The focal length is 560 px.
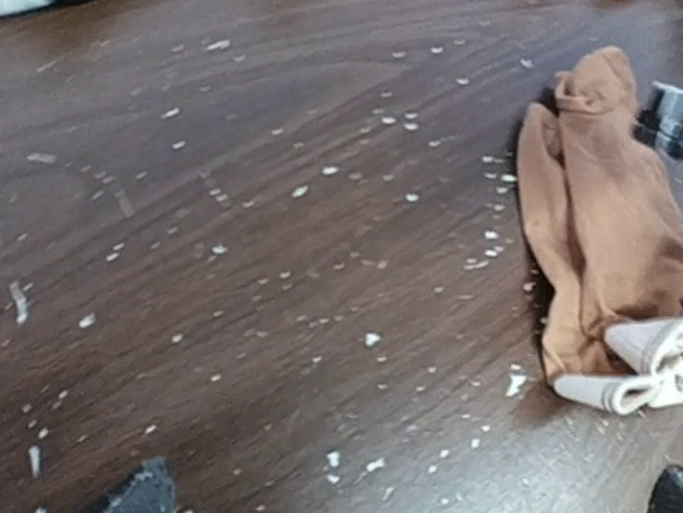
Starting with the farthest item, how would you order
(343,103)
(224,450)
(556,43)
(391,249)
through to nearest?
(556,43) → (343,103) → (391,249) → (224,450)

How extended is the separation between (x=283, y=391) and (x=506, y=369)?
0.097 metres

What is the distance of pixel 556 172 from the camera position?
0.906 ft

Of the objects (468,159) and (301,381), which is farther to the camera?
(468,159)

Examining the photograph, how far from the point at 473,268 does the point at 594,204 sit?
0.077 m

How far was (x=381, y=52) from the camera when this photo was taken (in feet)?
0.961

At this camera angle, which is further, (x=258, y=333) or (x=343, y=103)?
(x=343, y=103)

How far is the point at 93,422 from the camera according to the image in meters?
0.176

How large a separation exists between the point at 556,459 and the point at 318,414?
0.105 m

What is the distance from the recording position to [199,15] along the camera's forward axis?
0.880 feet

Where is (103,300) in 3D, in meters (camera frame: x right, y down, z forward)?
(-0.089, 0.017, 0.195)

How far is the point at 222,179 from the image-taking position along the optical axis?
231mm

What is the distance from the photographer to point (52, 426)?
0.561ft

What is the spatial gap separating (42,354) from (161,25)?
6.74 inches

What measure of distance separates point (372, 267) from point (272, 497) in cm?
10.2

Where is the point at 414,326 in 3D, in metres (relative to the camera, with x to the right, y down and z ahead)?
(0.030, 0.029, 0.227)

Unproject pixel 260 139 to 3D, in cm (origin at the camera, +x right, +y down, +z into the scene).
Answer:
(-3.7, -5.2, 24.5)

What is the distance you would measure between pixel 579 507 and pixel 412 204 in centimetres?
15.7

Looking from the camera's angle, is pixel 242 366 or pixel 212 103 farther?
pixel 212 103

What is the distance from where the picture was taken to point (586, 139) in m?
0.282

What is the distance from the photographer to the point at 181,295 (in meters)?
0.206

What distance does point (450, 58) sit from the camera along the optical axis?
308mm

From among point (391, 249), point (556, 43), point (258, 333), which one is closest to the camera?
point (258, 333)
